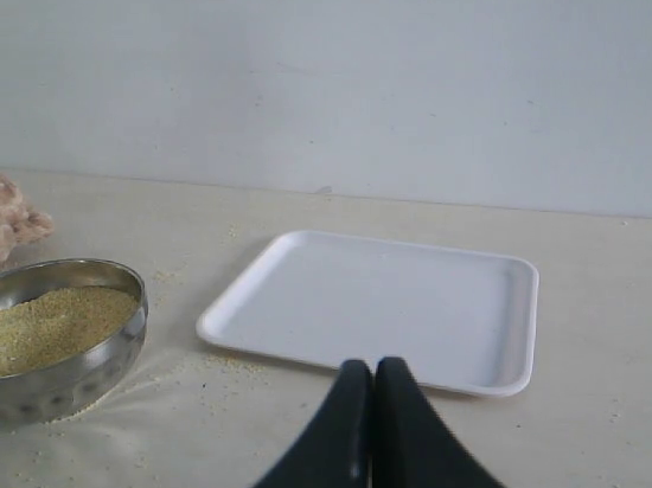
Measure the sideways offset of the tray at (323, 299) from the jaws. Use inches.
Left by 1.7 inches
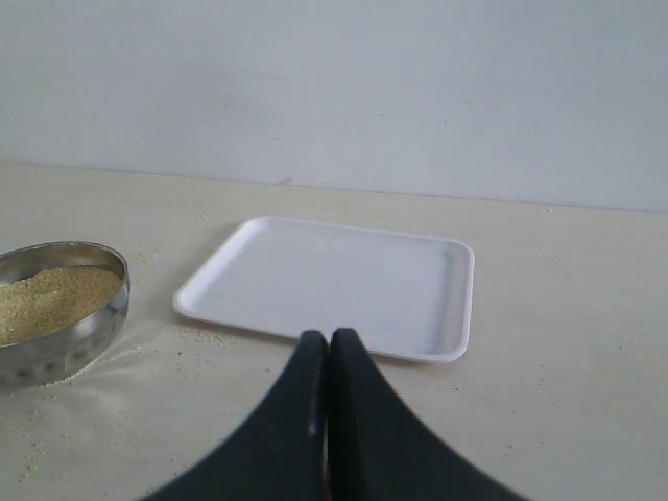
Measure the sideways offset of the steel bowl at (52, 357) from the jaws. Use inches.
Left by 7.4 inches
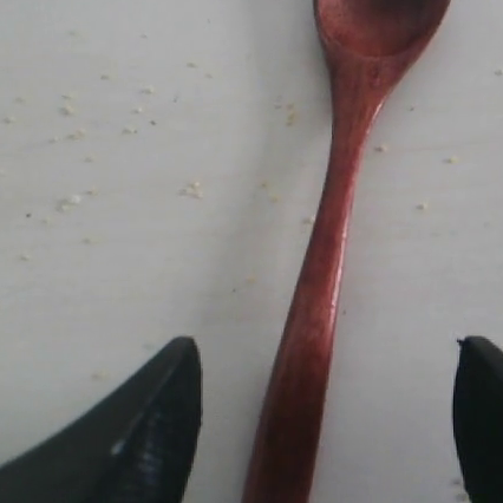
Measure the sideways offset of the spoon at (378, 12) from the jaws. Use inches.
Right by 0.6 inches
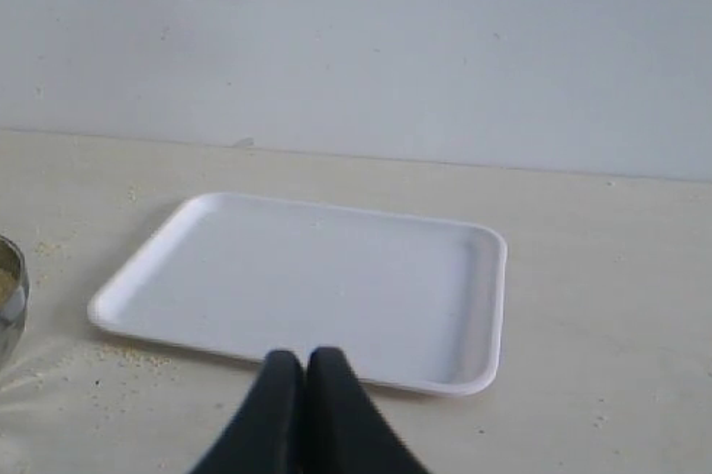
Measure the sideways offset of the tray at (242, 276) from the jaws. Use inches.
Left by 1.7 inches
